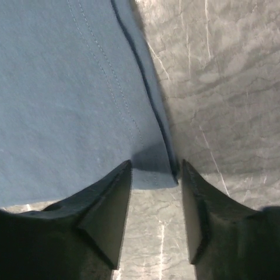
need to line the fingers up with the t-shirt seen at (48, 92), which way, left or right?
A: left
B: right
A: left
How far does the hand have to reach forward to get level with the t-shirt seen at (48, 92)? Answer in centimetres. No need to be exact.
3 cm
